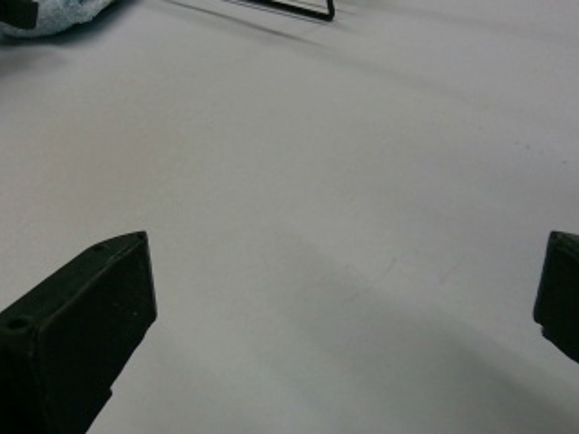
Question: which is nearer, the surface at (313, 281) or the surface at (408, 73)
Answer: The surface at (313, 281)

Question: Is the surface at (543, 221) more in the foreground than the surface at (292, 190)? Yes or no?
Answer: Yes

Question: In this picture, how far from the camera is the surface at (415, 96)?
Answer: Roughly 19.9 centimetres

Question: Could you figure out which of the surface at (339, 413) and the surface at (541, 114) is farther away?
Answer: The surface at (541, 114)

